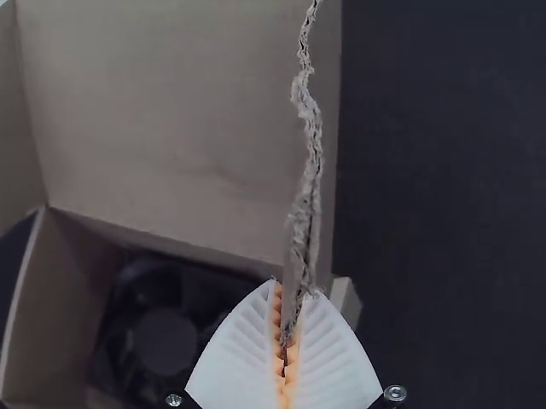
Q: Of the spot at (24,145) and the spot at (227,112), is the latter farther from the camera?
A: No.
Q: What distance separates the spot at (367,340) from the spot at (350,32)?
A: 9.1 inches.
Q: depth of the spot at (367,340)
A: 10.4 inches.
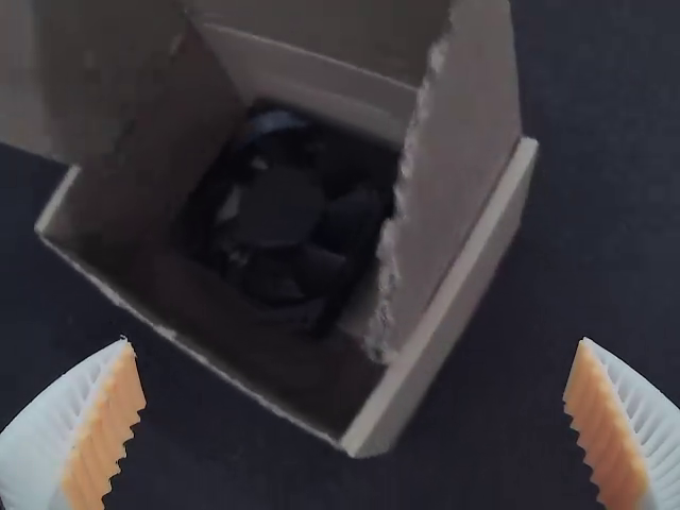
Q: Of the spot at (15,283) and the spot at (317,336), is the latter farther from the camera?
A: No.
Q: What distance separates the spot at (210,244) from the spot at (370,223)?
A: 3.5 inches.
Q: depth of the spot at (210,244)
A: 12.2 inches.
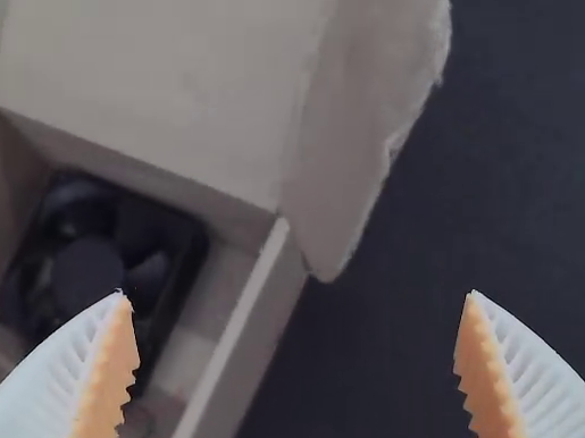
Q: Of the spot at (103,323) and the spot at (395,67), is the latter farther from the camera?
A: Yes.
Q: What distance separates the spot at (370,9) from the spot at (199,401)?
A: 6.1 inches.
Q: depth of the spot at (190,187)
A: 10.6 inches.
